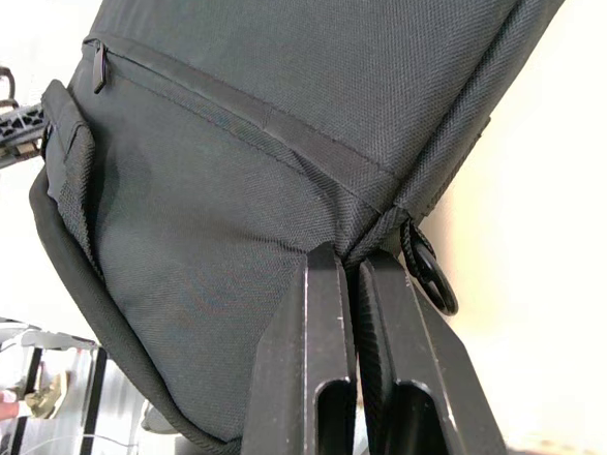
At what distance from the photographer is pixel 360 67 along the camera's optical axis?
0.333ft

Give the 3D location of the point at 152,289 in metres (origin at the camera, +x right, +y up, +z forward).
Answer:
(-0.052, -0.021, 0.143)

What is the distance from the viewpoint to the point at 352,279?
93 millimetres

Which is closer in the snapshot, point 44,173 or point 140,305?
point 140,305

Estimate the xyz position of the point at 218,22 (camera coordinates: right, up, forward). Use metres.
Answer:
(-0.031, 0.074, 0.145)

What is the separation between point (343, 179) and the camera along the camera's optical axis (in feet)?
0.32

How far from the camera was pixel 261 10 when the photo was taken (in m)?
0.13

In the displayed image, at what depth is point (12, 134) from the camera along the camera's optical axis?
0.32 m

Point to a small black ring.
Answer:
(430,273)

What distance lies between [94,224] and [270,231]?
0.11m

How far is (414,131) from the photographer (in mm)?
91

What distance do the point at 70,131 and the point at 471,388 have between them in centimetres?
20.5

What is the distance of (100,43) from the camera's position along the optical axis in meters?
0.21

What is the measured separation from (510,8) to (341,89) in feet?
0.14

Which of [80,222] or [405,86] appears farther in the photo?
[80,222]

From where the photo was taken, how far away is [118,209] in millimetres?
171

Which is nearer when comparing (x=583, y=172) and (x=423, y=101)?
(x=423, y=101)

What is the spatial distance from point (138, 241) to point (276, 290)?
0.241 feet
